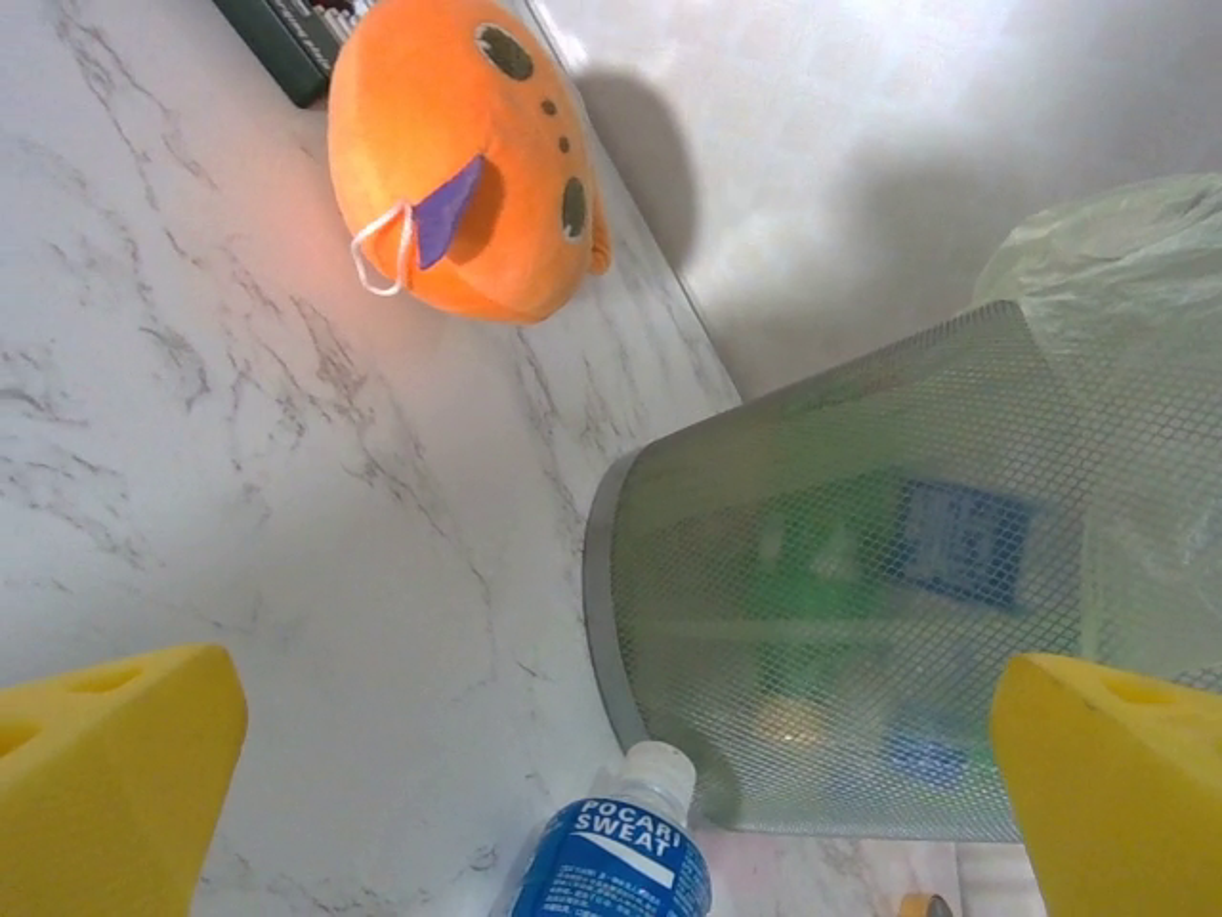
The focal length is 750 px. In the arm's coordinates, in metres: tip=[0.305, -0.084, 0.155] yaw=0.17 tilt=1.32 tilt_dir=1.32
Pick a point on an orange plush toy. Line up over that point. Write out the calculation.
Orange plush toy: at (455, 128)
Spot straight below the gripper: (58, 777)
Offset right in the picture ≈ 0.008 m
Offset up in the picture ≈ 0.183 m
Picture right, in the arm's axes = (cos(yaw), sin(yaw)) = (cos(0.17), sin(0.17)) = (0.986, 0.169)
Picture up, in the arm's axes = (-sin(yaw), cos(yaw)) = (-0.169, 0.986)
Move = offset right × picture right + offset up × picture up = 0.008 × (0.986, 0.169) + 0.183 × (-0.169, 0.986) = (-0.023, 0.182) m
Goal = tip + move = (0.305, -0.084) + (-0.023, 0.182) = (0.282, 0.098) m
Distance to move = √((-0.023)² + 0.182²) = 0.183 m
Lined up before moving (within 0.02 m)? 0.183 ≥ 0.02, so no
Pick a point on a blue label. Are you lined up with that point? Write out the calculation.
Blue label: at (608, 858)
Spot straight below the gripper: (58, 777)
Offset right in the picture ≈ 0.142 m
Offset up in the picture ≈ -0.006 m
Picture right, in the arm's axes = (cos(yaw), sin(yaw)) = (cos(0.17), sin(0.17)) = (0.986, 0.169)
Picture up, in the arm's axes = (-sin(yaw), cos(yaw)) = (-0.169, 0.986)
Move = offset right × picture right + offset up × picture up = 0.142 × (0.986, 0.169) + (-0.006) × (-0.169, 0.986) = (0.141, 0.018) m
Goal = tip + move = (0.305, -0.084) + (0.141, 0.018) = (0.446, -0.066) m
Distance to move = √(0.141² + 0.018²) = 0.142 m
Lined up (within 0.02 m)? 0.142 ≥ 0.02, so no
